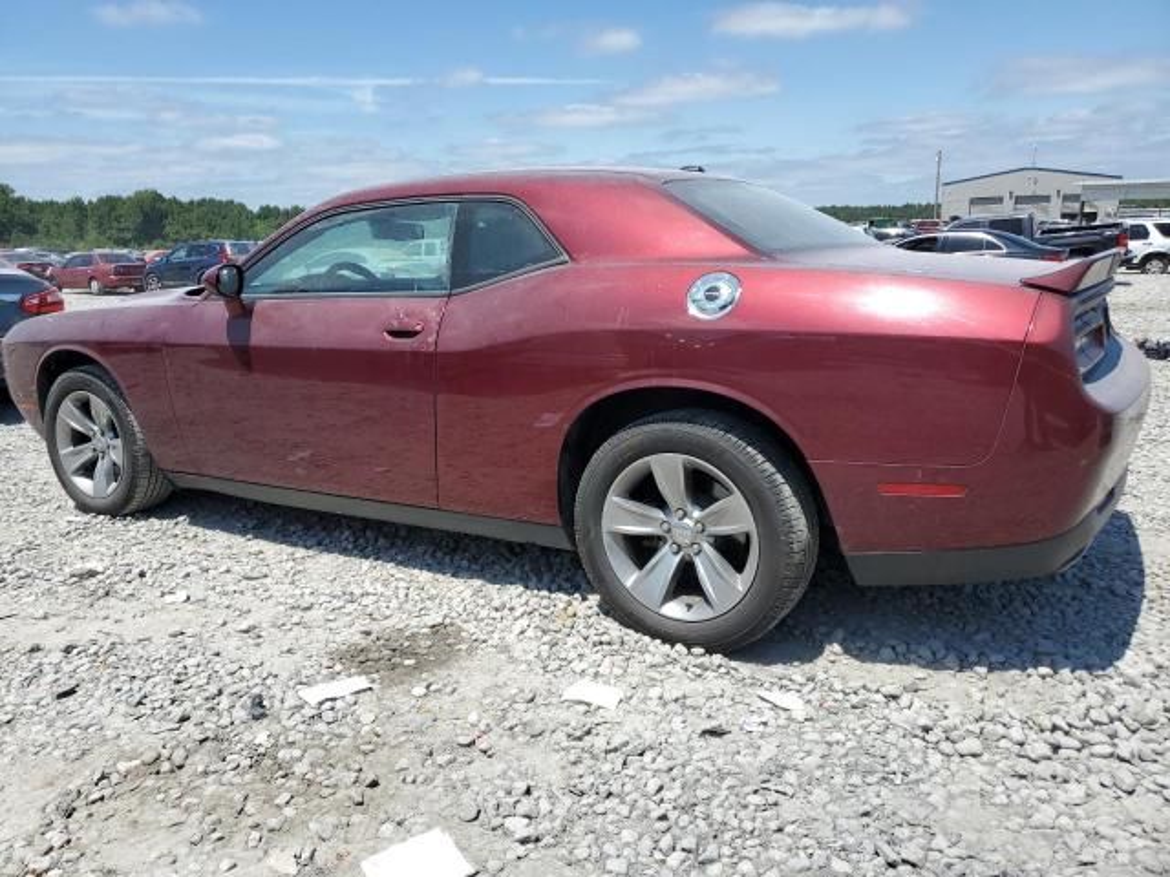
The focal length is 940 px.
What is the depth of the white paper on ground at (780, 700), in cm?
290.4
